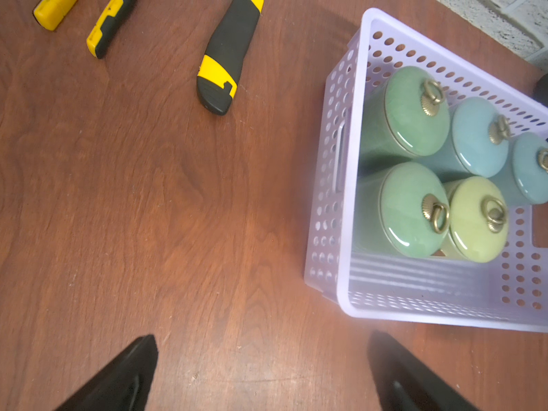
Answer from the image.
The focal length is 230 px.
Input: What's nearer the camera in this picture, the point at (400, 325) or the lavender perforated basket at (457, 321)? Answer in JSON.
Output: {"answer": "lavender perforated basket at (457, 321)"}
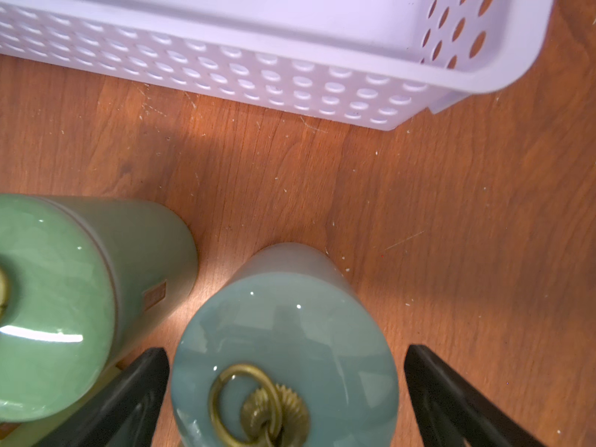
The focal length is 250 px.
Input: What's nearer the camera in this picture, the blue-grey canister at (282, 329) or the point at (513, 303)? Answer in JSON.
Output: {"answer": "blue-grey canister at (282, 329)"}
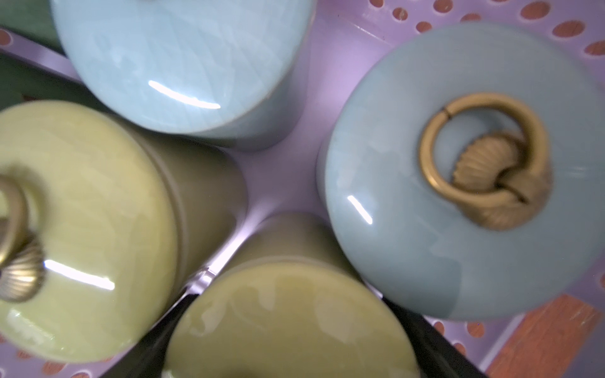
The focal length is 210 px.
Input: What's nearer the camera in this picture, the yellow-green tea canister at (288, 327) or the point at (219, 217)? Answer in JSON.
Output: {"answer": "yellow-green tea canister at (288, 327)"}
